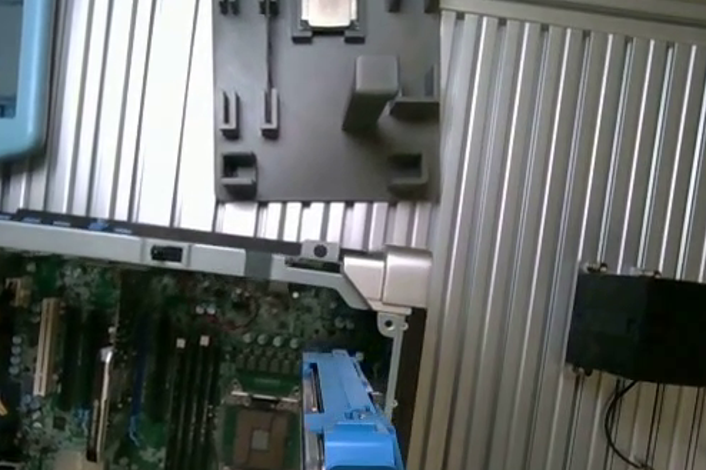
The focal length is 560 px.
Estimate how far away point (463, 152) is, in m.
0.53
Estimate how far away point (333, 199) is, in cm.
51.9
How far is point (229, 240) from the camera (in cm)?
50.6
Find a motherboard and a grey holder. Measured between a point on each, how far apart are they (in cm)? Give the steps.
Motherboard: pixel (156, 377), depth ~ 50.6 cm
Grey holder: pixel (327, 45), depth ~ 51.0 cm
Offset across the image ~ 34.0 cm
Depth offset = 51.0 - 50.6 = 0.4 cm
Distance = sqrt(offset across the image**2 + depth offset**2) = sqrt(34.0**2 + 0.4**2) = 34.0 cm
